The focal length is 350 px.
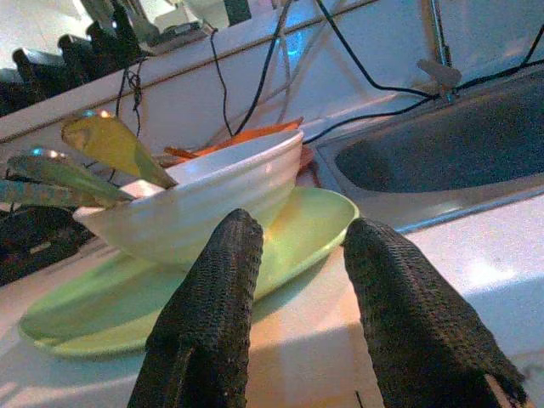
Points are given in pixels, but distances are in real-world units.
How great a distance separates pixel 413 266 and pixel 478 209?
14.8cm

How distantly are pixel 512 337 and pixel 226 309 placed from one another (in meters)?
0.139

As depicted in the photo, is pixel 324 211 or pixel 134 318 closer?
pixel 134 318

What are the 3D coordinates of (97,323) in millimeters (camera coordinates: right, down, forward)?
(-107, 71, 212)

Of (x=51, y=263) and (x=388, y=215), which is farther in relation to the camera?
(x=51, y=263)

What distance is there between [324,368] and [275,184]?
0.097m

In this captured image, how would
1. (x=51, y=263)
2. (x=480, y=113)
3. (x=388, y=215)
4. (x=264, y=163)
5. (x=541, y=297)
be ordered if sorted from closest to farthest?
(x=541, y=297) < (x=264, y=163) < (x=388, y=215) < (x=51, y=263) < (x=480, y=113)

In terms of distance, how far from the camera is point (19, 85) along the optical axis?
69.3cm

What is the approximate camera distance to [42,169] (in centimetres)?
13.4

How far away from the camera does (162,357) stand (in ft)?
0.194

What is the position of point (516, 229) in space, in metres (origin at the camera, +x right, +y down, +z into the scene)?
(0.118, 0.010, 0.163)

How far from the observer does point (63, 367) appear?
0.181m

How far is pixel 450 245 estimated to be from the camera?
169mm

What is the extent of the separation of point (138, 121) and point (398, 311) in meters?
0.659

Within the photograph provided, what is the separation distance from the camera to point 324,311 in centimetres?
14.9

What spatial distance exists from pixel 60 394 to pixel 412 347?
0.166 metres

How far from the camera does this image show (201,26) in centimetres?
54.4

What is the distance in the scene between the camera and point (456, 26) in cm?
56.9

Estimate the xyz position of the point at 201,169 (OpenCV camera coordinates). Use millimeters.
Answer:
(-65, -35, 316)

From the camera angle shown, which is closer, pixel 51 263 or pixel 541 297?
pixel 541 297

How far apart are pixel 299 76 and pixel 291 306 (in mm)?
527

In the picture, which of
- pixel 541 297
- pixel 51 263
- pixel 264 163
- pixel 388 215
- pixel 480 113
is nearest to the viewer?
pixel 541 297

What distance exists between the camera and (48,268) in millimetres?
431
